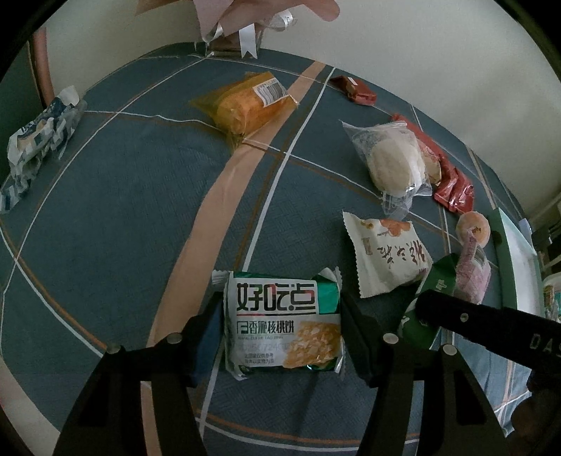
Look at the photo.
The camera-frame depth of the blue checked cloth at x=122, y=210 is 135 mm.
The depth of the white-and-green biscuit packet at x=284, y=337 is 95 mm.
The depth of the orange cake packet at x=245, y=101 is 165 mm.
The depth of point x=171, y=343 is 68 mm.
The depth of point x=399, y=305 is 140 mm.
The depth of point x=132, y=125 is 183 mm.
